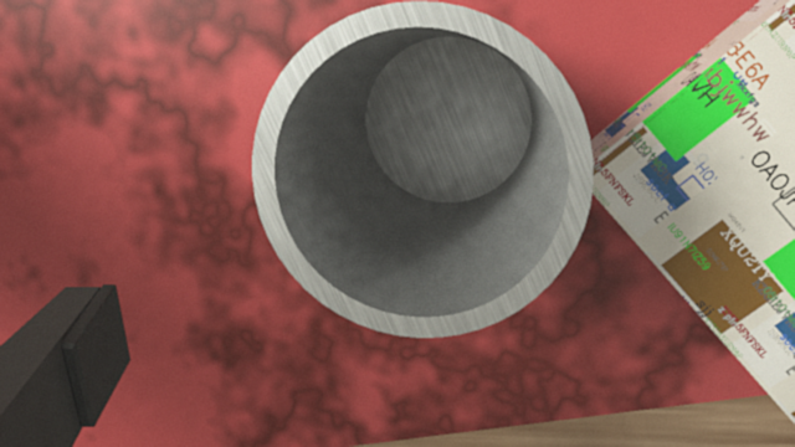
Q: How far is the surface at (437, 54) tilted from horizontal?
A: around 0°
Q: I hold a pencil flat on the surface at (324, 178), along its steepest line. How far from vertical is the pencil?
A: around 3°
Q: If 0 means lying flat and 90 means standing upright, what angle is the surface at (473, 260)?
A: around 87°
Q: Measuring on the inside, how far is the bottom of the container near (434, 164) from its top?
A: around 7.8 cm
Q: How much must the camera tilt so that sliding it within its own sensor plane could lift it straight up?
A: around 73°
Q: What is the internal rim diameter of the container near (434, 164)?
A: around 5.4 cm
